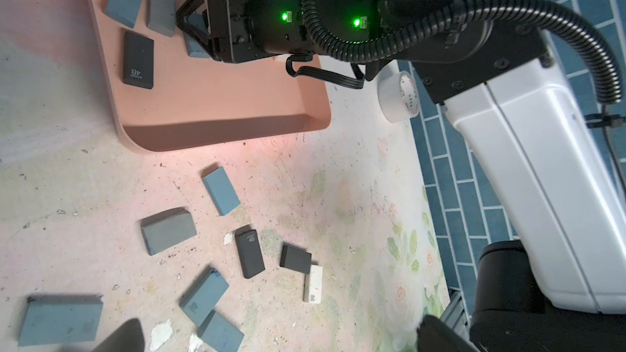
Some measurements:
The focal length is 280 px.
Q1. Cropping away the lower part of the picture bit by bit, which of the black eraser seen at (138, 45) or the grey eraser seen at (166, 232) is the last to remain?
A1. The black eraser.

Q2. Project the centers of the dark eraser seen at (296, 260) and the grey eraser seen at (166, 232) onto the image's horizontal axis. Which end of the resulting interval, left or right, comes from the dark eraser seen at (296, 260)?
A2. Right.

Q3. From which side should air be blown at the grey eraser seen at (166, 232) to move it toward the photo's middle, right or left?
A3. Left.

Q4. If a crop box centered on the dark eraser seen at (296, 260) were slid until it was centered on the black eraser seen at (138, 45), would it slide left or right?
A4. Left.

